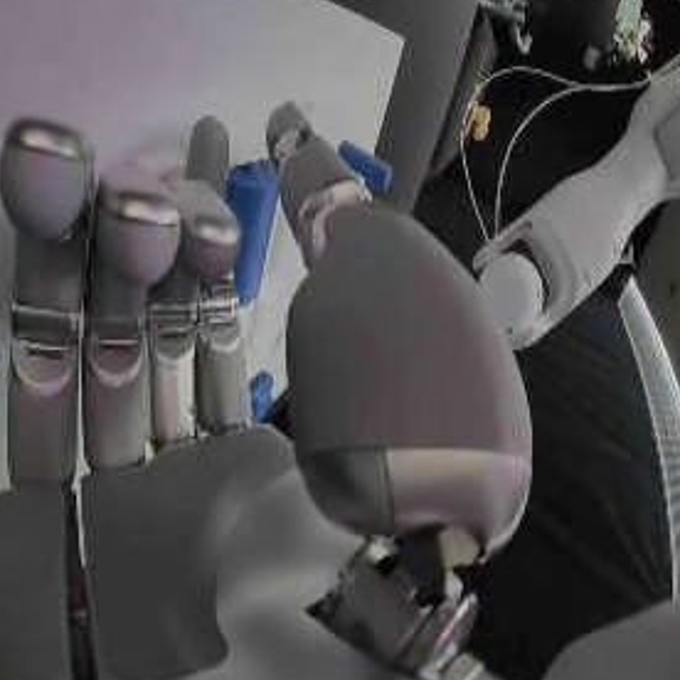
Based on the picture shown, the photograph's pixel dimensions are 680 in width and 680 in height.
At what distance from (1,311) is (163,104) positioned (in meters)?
0.09

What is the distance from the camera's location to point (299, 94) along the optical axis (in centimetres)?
16.5

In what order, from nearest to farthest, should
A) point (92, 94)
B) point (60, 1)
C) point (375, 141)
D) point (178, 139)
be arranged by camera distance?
point (60, 1)
point (92, 94)
point (178, 139)
point (375, 141)

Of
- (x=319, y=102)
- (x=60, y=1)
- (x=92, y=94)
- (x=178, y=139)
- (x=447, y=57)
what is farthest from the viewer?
(x=447, y=57)

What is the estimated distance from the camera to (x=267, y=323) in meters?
0.29

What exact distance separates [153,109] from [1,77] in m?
0.06

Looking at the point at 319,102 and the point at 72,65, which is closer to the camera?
the point at 72,65

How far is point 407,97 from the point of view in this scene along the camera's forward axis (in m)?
0.35

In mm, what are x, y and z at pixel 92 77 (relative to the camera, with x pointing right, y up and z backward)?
(-74, 63, -68)

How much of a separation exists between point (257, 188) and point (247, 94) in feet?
0.13

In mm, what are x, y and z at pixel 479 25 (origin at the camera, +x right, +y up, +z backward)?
(679, 1002, -1127)

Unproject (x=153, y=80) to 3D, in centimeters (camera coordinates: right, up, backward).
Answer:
(-6.3, 7.2, -8.7)

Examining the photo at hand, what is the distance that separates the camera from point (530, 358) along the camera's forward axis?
1.65 meters

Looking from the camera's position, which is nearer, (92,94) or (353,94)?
(92,94)

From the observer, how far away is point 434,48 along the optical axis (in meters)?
0.37

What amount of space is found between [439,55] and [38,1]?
1.629 ft

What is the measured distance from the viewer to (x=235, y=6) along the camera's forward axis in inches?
3.89

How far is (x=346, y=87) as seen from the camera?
0.21 meters

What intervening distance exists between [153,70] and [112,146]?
0.03 m

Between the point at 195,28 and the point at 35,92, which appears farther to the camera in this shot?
the point at 195,28

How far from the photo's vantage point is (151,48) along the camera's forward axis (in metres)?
0.08

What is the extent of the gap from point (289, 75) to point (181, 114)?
0.232 ft

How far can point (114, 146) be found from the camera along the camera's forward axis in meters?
0.09
